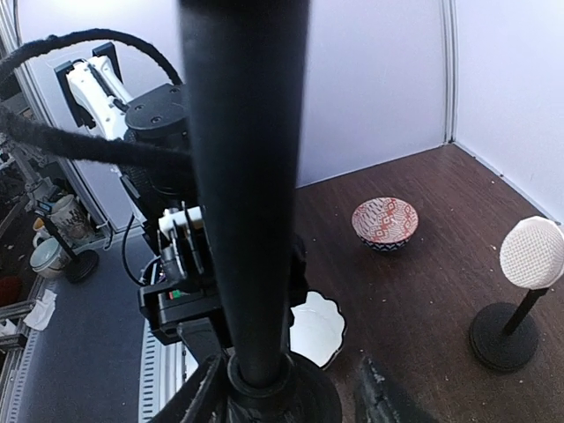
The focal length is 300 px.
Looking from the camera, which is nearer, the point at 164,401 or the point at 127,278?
the point at 164,401

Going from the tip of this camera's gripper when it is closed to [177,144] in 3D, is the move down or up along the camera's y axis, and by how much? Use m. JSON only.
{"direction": "up", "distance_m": 0.092}

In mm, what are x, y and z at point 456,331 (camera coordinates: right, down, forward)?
(247, 179, 363)

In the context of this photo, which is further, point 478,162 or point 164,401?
point 478,162

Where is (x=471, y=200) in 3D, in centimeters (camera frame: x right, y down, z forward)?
(39.7, -1.9, 55.9)

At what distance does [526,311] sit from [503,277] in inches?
5.96

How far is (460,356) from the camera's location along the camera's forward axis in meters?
0.332

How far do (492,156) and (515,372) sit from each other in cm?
55.4

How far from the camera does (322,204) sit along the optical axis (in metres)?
0.660

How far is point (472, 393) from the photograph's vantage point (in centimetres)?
28.6

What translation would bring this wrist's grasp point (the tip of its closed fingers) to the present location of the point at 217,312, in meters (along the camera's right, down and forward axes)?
(-0.038, -0.001, 0.055)

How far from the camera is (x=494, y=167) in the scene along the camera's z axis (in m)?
0.645

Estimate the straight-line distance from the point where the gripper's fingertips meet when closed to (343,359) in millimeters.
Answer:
336

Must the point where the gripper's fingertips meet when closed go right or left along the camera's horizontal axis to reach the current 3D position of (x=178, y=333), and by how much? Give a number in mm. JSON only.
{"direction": "left", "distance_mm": 58}

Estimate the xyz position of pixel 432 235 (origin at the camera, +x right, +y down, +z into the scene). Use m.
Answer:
(0.274, 0.050, 0.516)

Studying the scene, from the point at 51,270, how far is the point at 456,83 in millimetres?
1192

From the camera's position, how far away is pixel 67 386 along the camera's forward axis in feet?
1.270

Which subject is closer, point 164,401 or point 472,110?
point 164,401

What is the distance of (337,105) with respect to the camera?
687 millimetres

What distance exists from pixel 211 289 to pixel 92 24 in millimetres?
634

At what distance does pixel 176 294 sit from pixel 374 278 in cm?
38.9

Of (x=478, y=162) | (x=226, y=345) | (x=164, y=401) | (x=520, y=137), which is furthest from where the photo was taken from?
(x=478, y=162)

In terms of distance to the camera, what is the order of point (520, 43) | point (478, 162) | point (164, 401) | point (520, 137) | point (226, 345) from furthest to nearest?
point (478, 162)
point (520, 137)
point (520, 43)
point (164, 401)
point (226, 345)

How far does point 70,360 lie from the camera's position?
43.3cm

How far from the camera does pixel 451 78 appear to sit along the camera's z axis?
2.220 feet

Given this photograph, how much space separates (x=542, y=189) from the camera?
492mm

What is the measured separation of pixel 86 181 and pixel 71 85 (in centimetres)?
43.0
